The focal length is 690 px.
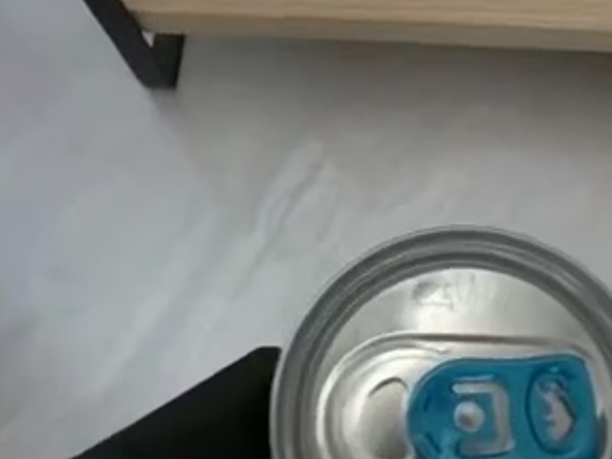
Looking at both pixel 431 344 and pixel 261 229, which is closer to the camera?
pixel 431 344

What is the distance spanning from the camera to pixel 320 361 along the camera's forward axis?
8.9 centimetres

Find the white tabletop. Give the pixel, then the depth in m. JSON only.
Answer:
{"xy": [235, 229], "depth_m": 0.242}

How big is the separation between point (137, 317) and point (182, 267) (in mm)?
22

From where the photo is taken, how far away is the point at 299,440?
8.6 centimetres

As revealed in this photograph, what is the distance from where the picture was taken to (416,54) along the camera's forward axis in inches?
10.05

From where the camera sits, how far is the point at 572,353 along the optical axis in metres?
0.084

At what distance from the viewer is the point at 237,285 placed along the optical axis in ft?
0.777

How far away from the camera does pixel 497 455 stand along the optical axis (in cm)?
8.0

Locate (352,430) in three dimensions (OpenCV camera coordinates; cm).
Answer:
(0.6, 2.5, 8.5)

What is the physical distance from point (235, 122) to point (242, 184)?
0.024 meters

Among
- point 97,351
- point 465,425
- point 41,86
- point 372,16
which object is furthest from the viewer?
point 41,86

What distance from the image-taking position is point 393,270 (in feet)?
0.298

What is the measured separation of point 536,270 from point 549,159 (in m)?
0.165

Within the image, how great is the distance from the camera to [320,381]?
0.288ft

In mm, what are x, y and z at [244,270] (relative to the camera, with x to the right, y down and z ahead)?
(-20, 14, 238)

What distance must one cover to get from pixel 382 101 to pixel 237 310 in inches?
3.58

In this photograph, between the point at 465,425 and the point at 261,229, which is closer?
the point at 465,425
